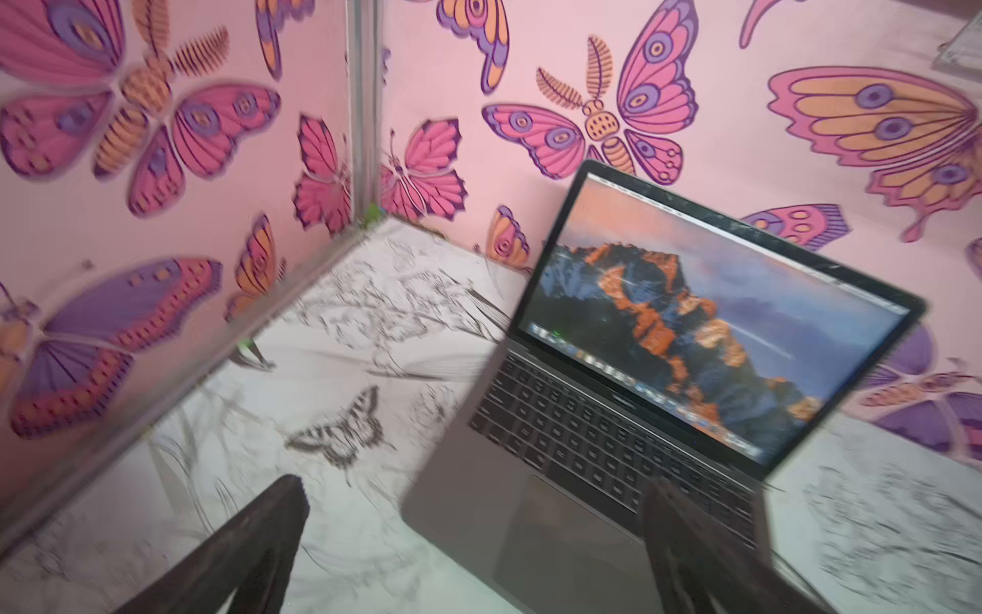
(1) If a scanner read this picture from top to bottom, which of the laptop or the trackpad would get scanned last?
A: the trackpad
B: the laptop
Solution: A
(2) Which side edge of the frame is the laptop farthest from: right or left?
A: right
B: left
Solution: B
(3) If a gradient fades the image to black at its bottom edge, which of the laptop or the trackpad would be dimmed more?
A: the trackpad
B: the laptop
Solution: A
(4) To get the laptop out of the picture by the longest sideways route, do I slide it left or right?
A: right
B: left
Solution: B
